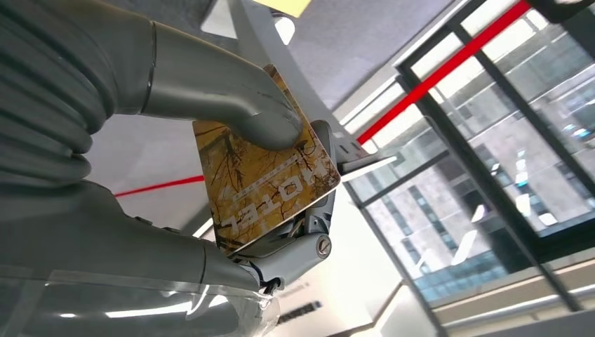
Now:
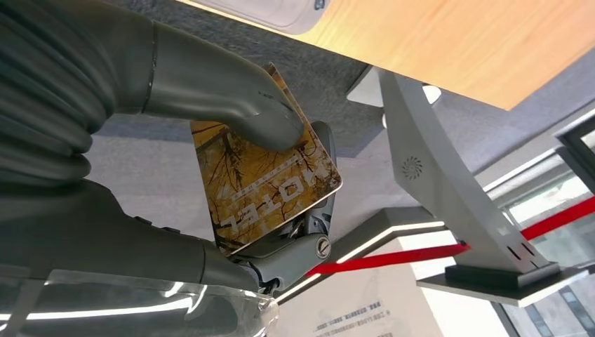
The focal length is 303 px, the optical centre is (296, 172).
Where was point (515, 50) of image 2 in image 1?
out of view
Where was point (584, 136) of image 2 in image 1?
[413, 65]
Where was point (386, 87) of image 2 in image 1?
[236, 16]
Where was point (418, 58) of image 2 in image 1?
out of view
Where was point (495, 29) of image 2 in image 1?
out of view
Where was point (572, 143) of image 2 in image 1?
[405, 72]
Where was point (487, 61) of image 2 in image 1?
out of view
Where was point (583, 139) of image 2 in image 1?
[412, 68]
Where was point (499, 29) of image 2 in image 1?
out of view
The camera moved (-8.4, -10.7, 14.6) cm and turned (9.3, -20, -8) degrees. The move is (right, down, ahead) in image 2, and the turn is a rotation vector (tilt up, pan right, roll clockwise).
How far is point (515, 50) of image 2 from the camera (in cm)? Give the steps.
In image 1: out of view, so can't triangulate
Depth ≈ 36.7 cm
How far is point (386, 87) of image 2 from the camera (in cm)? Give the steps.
In image 1: (236, 16)
Lens distortion: small
With the camera's turn undone = (236, 16) rotated by (-9.3, 20, 8) degrees = (361, 75)
Shift in x = 361 - 386 = -25 px
Pixels from centre = 361 - 296 = 65 px
Depth = (focal length * move right - pixels from centre * move ahead) / shift = (303 * (-8.4) - 65 * 14.6) / (-25) = (-2545.2 - 949) / (-25) = -3494.2 / (-25) = 139.8 cm
